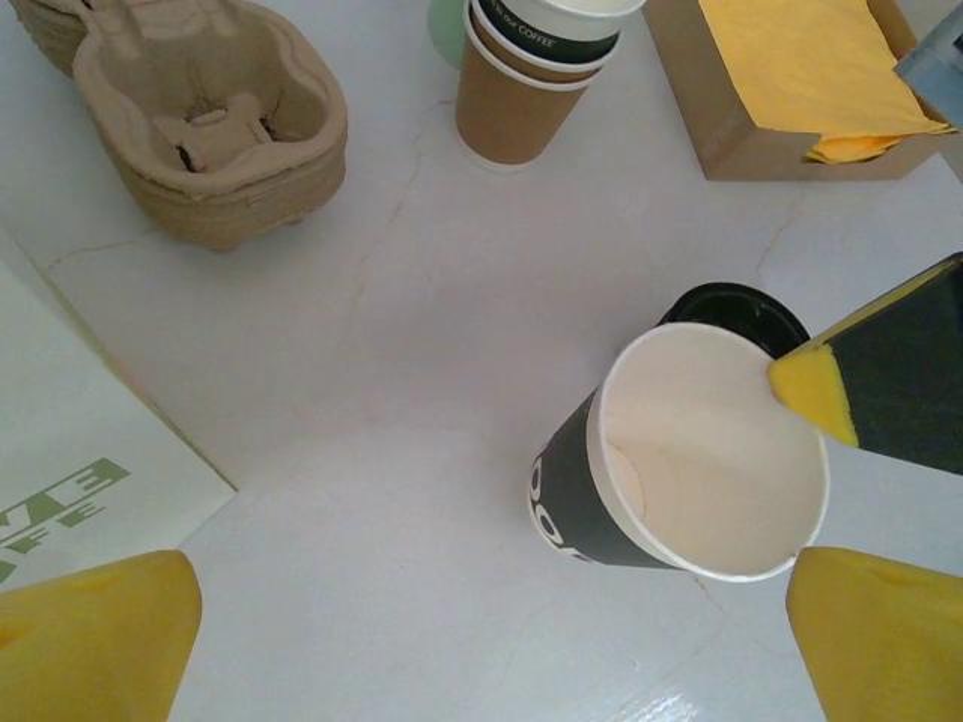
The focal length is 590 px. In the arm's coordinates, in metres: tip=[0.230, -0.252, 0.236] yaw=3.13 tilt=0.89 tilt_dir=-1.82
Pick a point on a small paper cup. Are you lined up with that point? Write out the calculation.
Small paper cup: at (707, 452)
Going straight down, the gripper lands at: (367, 605)
Gap right in the picture ≈ 0.126 m
Gap up in the picture ≈ 0.056 m
Picture right, in the arm's axes = (cos(yaw), sin(yaw)) = (cos(3.13), sin(3.13)) = (-1.000, 0.012)
Picture up, in the arm's axes = (-sin(yaw), cos(yaw)) = (-0.012, -1.000)
Move = gap right * picture right + gap up * picture up = 0.126 * (-1.000, 0.012) + 0.056 * (-0.012, -1.000) = (-0.127, -0.054) m
Goal = tip + move = (0.230, -0.252) + (-0.127, -0.054) = (0.103, -0.306) m
Distance to move = sqrt((-0.127)^2 + (-0.054)^2) = 0.138 m
Lined up (within 0.02 m)? 0.138 >= 0.02, so no
